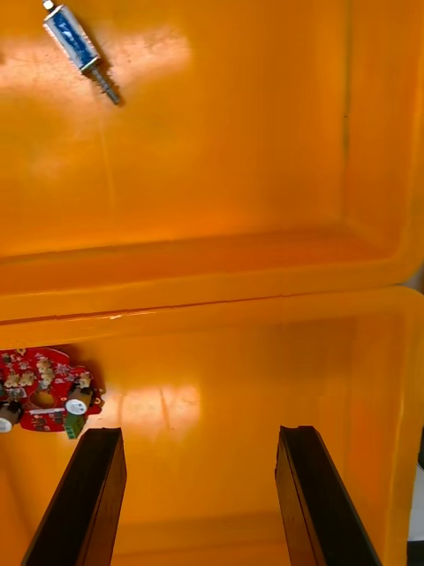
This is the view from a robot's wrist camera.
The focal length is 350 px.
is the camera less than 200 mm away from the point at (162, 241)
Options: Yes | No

No

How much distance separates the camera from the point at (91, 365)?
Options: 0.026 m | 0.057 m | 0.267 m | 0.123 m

0.267 m

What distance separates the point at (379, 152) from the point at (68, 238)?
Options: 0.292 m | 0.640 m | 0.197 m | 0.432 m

0.197 m

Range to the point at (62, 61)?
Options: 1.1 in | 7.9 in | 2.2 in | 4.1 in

7.9 in

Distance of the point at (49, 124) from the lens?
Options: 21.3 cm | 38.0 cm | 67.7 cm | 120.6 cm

21.3 cm

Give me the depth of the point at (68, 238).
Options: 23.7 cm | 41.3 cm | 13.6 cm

23.7 cm

